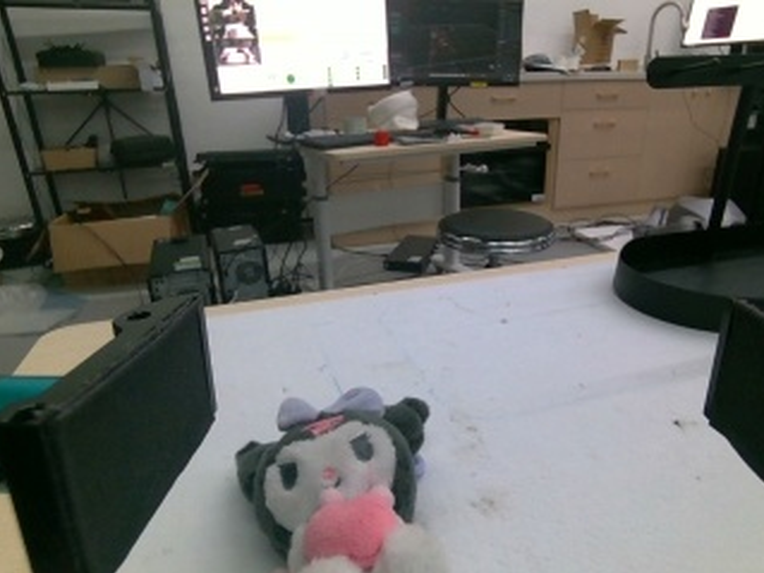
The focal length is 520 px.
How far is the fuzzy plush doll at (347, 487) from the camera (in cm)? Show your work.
Physical size ≈ 6.2 cm
Opposite edges: (250, 499), (414, 479)
Size in pixels = √((414 - 250)² + (499 - 479)²) = 165 px
Distance from the camera = focal length · physical size / size in pixels = 520 · 6.2 / 165 = 19.5 cm
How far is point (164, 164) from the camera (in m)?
2.694
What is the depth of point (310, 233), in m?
2.827
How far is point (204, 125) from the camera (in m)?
2.821
